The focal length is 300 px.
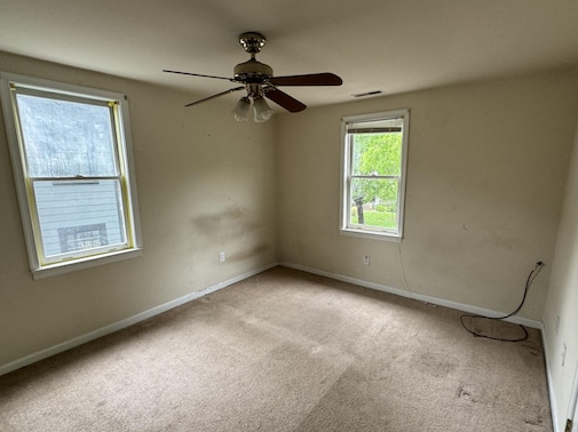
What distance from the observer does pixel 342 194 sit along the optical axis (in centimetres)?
392

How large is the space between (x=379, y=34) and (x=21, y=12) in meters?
1.96

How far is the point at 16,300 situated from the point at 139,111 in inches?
73.9

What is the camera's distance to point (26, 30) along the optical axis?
1.89 m

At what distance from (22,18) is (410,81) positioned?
9.27 ft

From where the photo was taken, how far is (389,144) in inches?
139

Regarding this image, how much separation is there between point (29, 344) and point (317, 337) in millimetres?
2348

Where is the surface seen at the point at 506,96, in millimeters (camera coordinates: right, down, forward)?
(1973, -1073, 2692)

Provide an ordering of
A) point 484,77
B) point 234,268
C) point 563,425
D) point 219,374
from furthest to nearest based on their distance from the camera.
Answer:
1. point 234,268
2. point 484,77
3. point 219,374
4. point 563,425

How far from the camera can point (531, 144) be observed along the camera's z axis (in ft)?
8.55

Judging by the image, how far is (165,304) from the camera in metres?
3.33

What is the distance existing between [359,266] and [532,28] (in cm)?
283

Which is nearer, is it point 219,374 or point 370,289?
point 219,374

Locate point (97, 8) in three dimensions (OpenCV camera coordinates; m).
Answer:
(-0.97, -1.05, 1.63)

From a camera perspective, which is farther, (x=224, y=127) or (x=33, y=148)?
(x=224, y=127)

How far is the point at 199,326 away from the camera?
117 inches

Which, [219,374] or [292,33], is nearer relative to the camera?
[292,33]

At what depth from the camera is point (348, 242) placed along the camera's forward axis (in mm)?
3969

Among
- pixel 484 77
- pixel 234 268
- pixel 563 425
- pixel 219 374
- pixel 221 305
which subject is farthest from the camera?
pixel 234 268

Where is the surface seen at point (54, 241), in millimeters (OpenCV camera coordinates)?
(-1941, 223, 2591)

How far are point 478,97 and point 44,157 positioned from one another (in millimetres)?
3816

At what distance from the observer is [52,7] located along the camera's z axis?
5.31 ft

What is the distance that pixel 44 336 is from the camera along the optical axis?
8.30 feet
